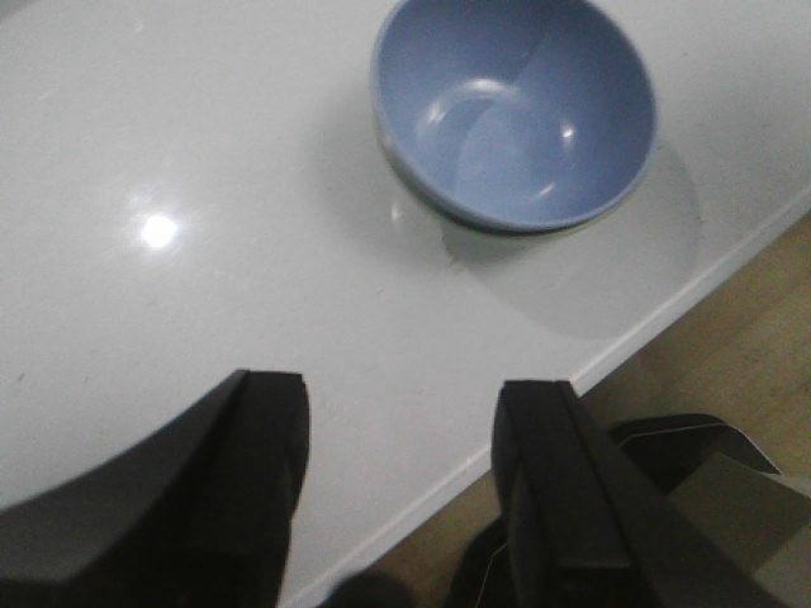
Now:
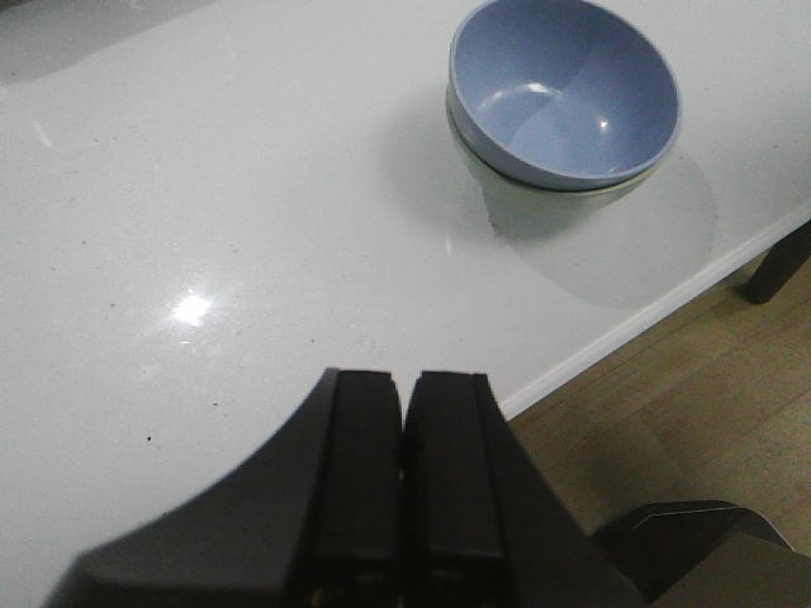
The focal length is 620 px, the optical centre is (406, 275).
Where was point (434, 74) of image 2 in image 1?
[366, 57]
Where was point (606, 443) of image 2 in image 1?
hidden
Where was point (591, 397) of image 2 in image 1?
hidden
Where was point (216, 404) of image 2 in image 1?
hidden
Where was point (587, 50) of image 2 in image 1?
[544, 30]
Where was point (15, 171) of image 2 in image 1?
out of view
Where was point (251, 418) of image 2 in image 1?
hidden
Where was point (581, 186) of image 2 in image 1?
[543, 231]
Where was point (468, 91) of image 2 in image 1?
[404, 101]
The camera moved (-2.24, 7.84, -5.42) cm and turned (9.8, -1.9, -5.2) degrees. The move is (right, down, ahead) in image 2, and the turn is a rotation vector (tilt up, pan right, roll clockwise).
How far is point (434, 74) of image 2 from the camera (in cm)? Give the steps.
Same point in image 1: (366, 57)
Lens distortion: small
Corrected for the turn = (366, 57) rotated by (-9.8, 1.9, 5.2) degrees = (402, 169)
Parallax in y = 169 - 74 = 95 px
Pixels from centre = 169 - 275 = -106 px
Depth = (focal length * move down - pixels from centre * move ahead) / parallax = (620 * 7.84 - (-106) * (-5.42)) / 95 = (4860.8 - 574.52) / 95 = 4286.28 / 95 = 45.1 cm
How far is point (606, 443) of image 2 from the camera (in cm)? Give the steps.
Same point in image 1: hidden, so can't triangulate
Depth by eye ~ 109.8 cm
